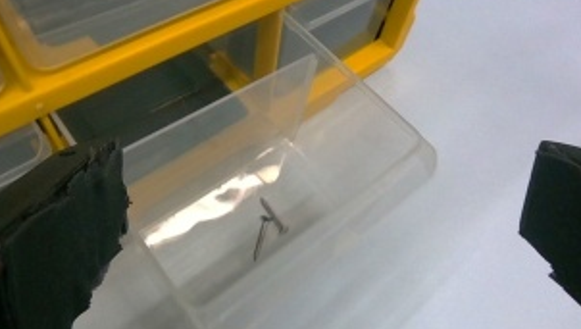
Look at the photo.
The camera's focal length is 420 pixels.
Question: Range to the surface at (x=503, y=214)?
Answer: 28.5 centimetres

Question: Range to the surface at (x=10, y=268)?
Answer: 5.6 centimetres

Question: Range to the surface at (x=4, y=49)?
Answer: 12.6 centimetres

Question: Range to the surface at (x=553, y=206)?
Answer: 8.2 centimetres

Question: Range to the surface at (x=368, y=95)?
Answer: 19.0 centimetres

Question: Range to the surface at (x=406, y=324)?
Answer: 23.9 centimetres

